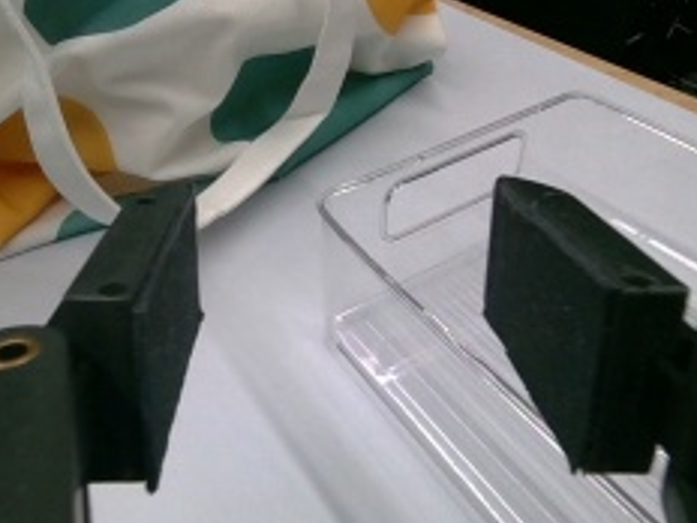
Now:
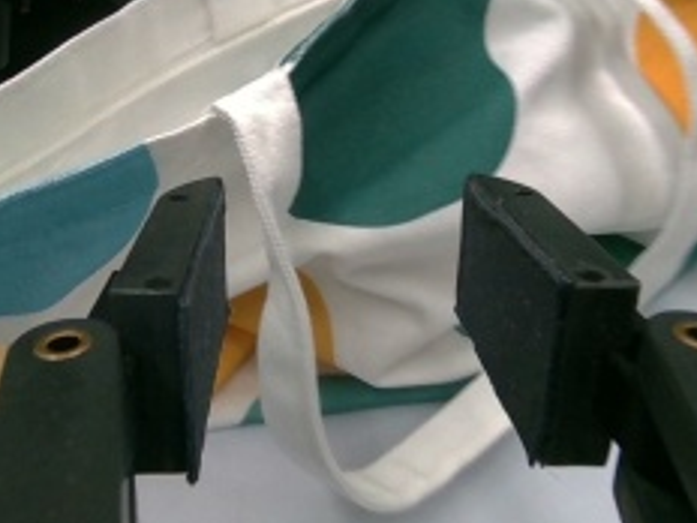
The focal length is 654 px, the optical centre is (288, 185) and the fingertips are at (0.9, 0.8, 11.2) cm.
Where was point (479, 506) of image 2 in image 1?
[259, 238]
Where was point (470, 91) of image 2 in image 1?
out of view
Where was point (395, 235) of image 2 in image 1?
[124, 38]
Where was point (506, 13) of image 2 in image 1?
out of view
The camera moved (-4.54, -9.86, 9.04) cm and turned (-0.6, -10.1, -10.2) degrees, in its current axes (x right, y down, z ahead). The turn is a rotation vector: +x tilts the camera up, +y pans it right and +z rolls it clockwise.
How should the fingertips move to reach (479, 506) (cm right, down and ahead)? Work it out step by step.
Same point in image 1: (259, 238)
Lens distortion: small
With the camera's turn undone = (259, 238) rotated by (0.6, 10.1, 10.2) degrees = (366, 236)
Disparity in y = 236 - 506 = -270 px
Pixels from centre = 236 - 185 = 51 px
Depth = (focal length * move down - pixels from centre * move ahead) / disparity = (654 * (-9.86) - 51 * 9.04) / (-270) = (-6448.44 - 461.04) / (-270) = -6909.48 / (-270) = 25.6 cm
Right of the camera = (x - centre x) * depth / focal length = (479 - 288) * 25.6 / 654 = 7.5 cm
Down from the camera = (y - centre y) * depth / focal length = (506 - 185) * 25.6 / 654 = 12.6 cm
Offset = (right, down, depth) - fingertips = (7.5, 12.6, 25.6) - (0.9, 0.8, 11.2) = (6.6, 11.8, 14.4) cm
Is that point where the fingertips would close? no
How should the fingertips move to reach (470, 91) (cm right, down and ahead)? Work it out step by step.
Same point in image 1: out of view, so can't triangulate
Estimated depth: about 24.2 cm
Right of the camera = (x - centre x) * depth / focal length = (470 - 288) * 24.2 / 654 = 6.7 cm
Down from the camera = (y - centre y) * depth / focal length = (91 - 185) * 24.2 / 654 = -3.5 cm
Offset = (right, down, depth) - fingertips = (6.7, -3.5, 24.2) - (0.9, 0.8, 11.2) = (5.8, -4.3, 13.0) cm
Is that point where the fingertips would close? no
